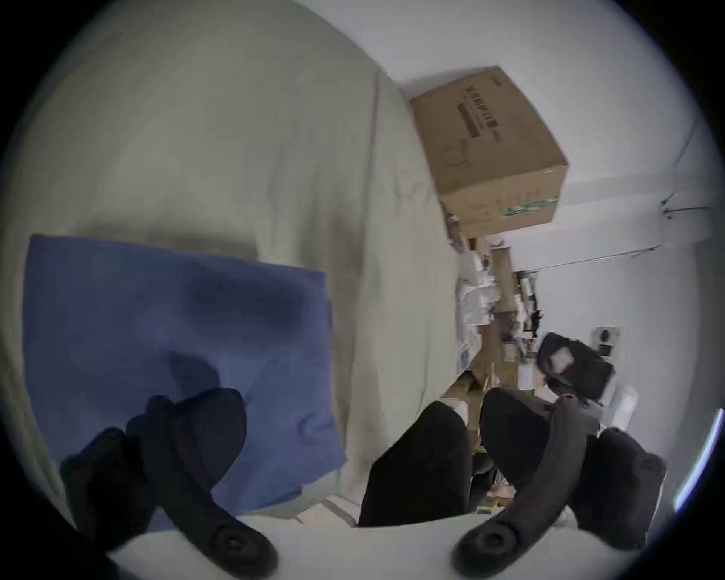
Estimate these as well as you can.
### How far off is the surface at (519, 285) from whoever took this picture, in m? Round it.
2.01 m

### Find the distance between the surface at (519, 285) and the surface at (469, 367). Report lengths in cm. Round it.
155 cm

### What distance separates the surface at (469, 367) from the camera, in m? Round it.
1.11 m

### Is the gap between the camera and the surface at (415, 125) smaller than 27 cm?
no

